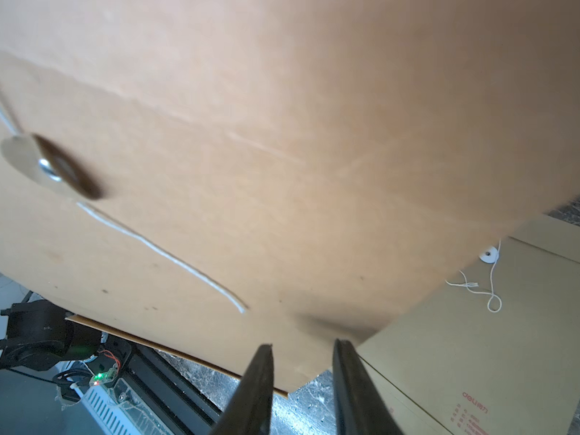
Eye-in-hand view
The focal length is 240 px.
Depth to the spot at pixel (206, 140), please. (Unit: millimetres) Roughly 52 mm
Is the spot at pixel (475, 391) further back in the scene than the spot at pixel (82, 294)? Yes
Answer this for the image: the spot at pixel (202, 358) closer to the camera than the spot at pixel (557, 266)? Yes
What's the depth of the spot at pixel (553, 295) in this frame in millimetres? Roughly 284 mm
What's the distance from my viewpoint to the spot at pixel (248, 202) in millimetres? Roughly 62 mm
